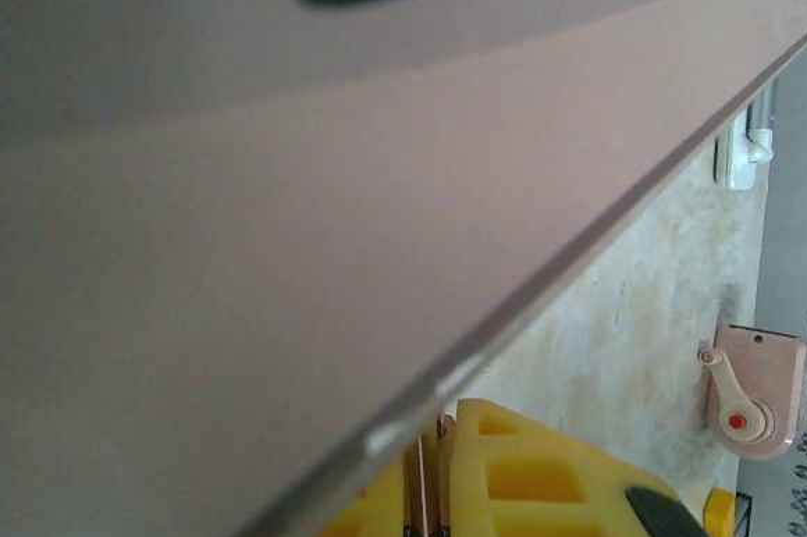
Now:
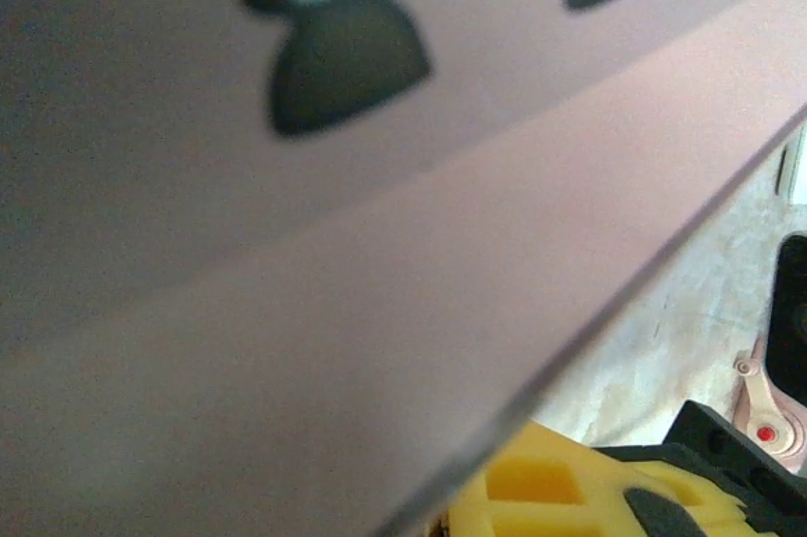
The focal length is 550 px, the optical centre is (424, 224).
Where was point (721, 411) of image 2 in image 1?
[691, 403]
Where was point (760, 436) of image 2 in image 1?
[732, 424]
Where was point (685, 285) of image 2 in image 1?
[639, 272]
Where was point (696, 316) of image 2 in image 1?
[654, 304]
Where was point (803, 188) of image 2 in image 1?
[739, 172]
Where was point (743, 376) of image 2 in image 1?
[708, 365]
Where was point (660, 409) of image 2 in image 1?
[630, 401]
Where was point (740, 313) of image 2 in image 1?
[697, 303]
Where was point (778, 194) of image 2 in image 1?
[716, 180]
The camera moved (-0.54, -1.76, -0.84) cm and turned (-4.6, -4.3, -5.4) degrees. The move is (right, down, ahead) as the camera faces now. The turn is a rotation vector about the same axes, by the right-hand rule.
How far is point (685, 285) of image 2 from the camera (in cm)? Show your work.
Same point in image 1: (639, 272)
Lens distortion: small
With the camera's turn undone = (639, 272) rotated by (4.6, 4.3, 5.4) degrees = (683, 251)
Parallax in y = 251 - 285 = -34 px
Pixels from centre = 251 - 224 = 27 px
Depth = (focal length * move down - pixels from centre * move ahead) / parallax = (550 * (-1.76) - 27 * (-0.84)) / (-34) = (-968 - (-22.68)) / (-34) = -945.32 / (-34) = 27.8 cm
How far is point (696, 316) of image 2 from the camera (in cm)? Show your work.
Same point in image 1: (654, 304)
Lens distortion: small
With the camera's turn undone = (654, 304) rotated by (4.6, 4.3, 5.4) degrees = (695, 285)
Parallax in y = 285 - 316 = -31 px
Pixels from centre = 285 - 224 = 61 px
Depth = (focal length * move down - pixels from centre * move ahead) / parallax = (550 * (-1.76) - 61 * (-0.84)) / (-31) = (-968 - (-51.24)) / (-31) = -916.76 / (-31) = 29.6 cm
